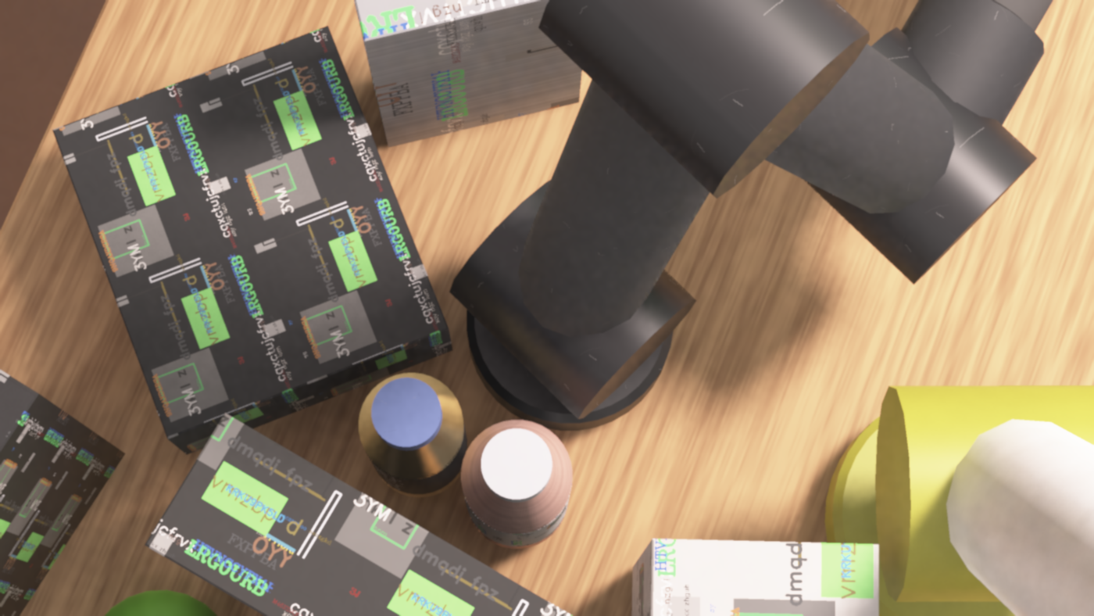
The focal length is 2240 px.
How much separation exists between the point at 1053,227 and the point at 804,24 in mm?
432

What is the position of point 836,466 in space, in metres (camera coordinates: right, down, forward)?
(0.141, 0.077, 1.090)

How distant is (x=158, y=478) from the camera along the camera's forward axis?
1.085m

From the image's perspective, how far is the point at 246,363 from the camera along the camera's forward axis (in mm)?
1033

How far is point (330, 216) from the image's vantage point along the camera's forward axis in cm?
104.7

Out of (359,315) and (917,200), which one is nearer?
(917,200)

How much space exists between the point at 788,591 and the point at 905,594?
0.053 metres

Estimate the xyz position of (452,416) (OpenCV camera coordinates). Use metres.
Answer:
(-0.042, 0.048, 0.990)

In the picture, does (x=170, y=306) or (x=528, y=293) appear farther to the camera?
(x=170, y=306)

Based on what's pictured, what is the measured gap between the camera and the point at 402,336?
1.037m

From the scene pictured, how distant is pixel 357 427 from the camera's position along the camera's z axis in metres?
1.091

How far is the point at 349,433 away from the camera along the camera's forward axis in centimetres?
109.0

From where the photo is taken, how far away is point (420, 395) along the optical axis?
0.962 m

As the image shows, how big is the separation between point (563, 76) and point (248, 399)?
215mm

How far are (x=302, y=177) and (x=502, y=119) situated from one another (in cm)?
11.9

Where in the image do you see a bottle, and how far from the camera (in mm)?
(516,483), 944 mm

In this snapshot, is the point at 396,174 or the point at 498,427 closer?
the point at 498,427

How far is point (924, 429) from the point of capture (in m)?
0.914
